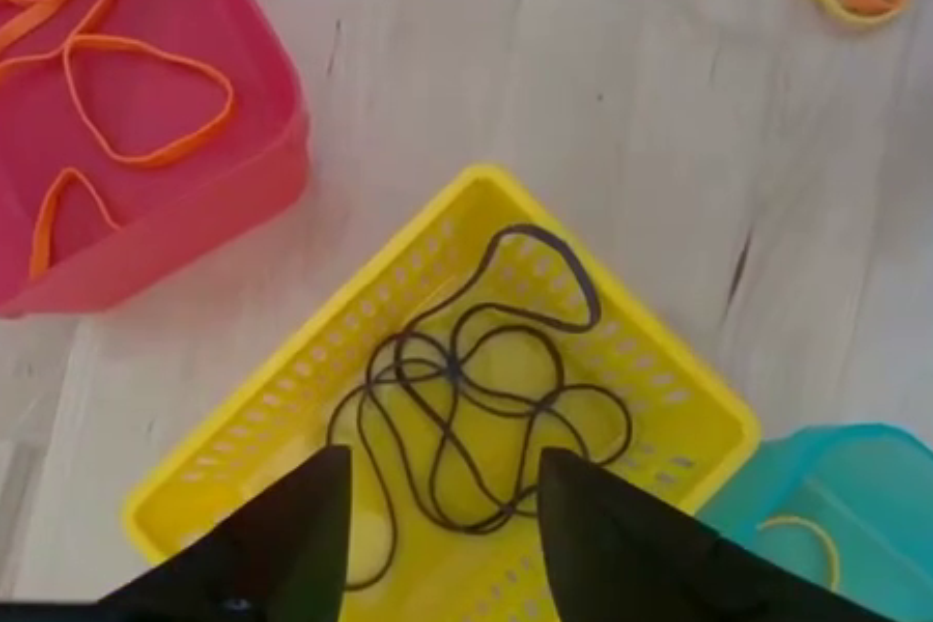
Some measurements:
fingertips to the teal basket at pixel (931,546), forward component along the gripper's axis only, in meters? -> 0.095 m forward.
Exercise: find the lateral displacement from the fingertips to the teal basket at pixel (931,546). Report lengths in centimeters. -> About 18.1 cm to the right.
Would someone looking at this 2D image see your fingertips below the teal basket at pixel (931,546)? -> No.
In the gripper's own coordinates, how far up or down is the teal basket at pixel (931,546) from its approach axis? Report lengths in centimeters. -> You'd move 7.9 cm down.
